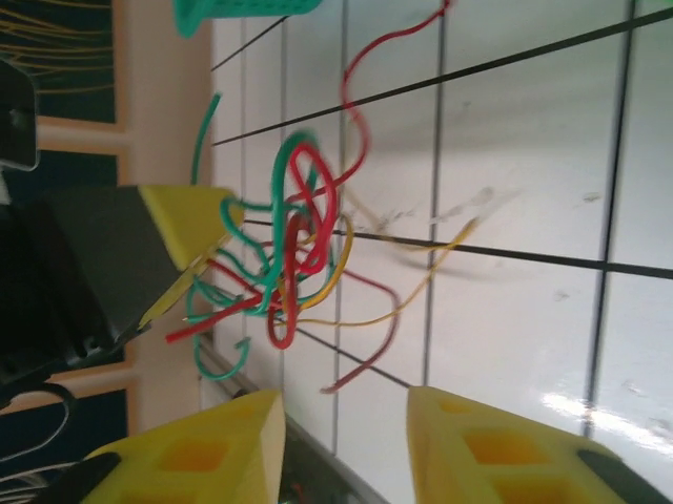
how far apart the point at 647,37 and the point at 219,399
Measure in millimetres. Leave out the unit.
616

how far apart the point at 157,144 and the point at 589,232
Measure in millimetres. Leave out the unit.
588

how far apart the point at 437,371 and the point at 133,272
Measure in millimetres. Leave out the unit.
191

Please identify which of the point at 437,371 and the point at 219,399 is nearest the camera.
point at 437,371

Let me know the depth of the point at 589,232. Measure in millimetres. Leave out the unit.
185

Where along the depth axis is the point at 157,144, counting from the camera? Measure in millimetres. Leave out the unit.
609

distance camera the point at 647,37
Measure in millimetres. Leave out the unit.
164

